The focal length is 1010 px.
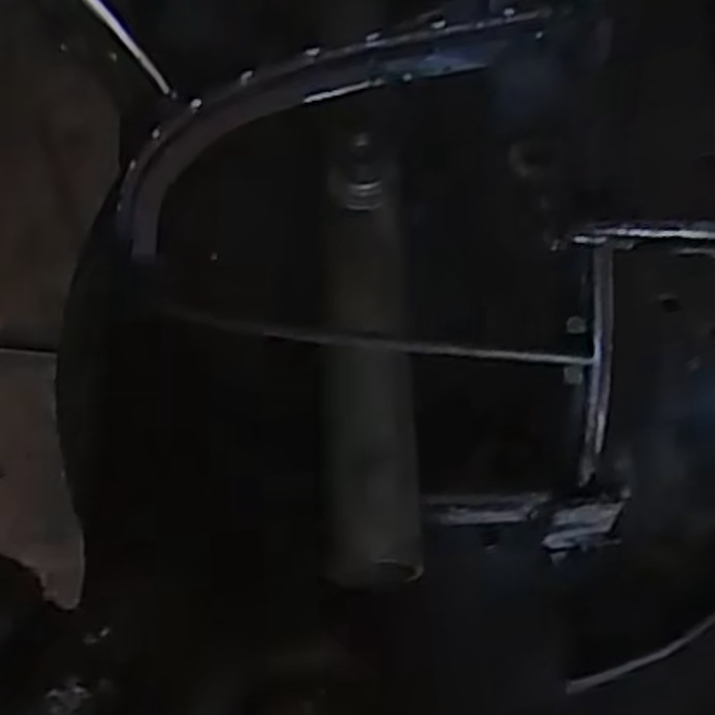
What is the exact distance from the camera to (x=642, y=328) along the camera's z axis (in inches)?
16.38

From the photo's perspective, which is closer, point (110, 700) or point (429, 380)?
point (110, 700)

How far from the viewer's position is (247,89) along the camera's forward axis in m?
0.347

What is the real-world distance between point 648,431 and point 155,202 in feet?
0.694

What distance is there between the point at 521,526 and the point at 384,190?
0.136 m

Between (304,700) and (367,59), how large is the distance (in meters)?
0.205

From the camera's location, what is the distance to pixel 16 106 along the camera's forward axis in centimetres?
172.3

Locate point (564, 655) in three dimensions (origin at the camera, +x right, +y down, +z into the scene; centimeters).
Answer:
(7.2, 10.3, 34.8)

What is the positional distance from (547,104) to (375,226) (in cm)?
11.1

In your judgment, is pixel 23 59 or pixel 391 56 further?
pixel 23 59

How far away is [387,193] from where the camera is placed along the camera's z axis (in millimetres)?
387

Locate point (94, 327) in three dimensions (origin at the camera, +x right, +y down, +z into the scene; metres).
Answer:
(-0.104, -0.012, 0.399)

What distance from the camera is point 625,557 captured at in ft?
1.209

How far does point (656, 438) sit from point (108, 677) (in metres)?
0.226

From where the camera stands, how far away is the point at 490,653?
0.348 metres

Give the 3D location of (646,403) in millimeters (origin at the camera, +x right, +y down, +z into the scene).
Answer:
(114, 18, 397)

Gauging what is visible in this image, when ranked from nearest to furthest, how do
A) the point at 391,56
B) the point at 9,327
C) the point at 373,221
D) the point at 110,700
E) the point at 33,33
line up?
1. the point at 110,700
2. the point at 391,56
3. the point at 373,221
4. the point at 9,327
5. the point at 33,33

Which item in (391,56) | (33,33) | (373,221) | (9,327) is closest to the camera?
(391,56)

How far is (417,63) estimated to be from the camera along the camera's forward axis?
33.8 centimetres

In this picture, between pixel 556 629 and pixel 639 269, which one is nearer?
pixel 556 629

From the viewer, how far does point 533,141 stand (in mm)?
451

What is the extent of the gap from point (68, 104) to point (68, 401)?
4.376ft

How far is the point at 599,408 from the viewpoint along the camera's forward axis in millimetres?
320
